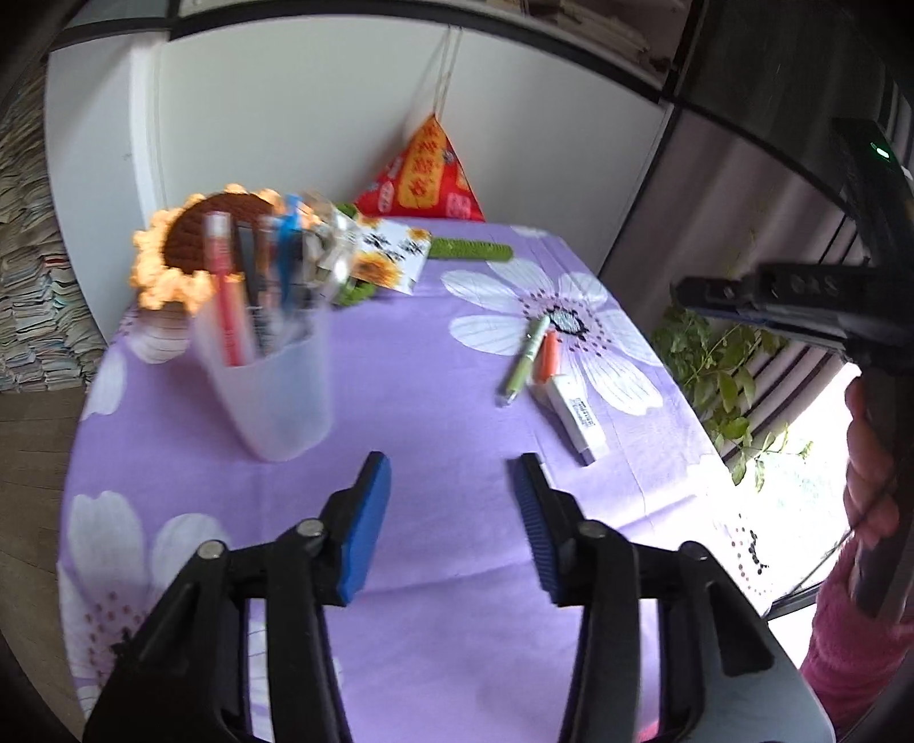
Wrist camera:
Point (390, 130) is 9.1 centimeters above the work surface.
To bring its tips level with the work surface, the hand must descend 9.0 centimeters.
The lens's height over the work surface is 20.9 centimeters.
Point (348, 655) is 0.0 centimeters above the work surface.
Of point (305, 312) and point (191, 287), point (191, 287) is lower.
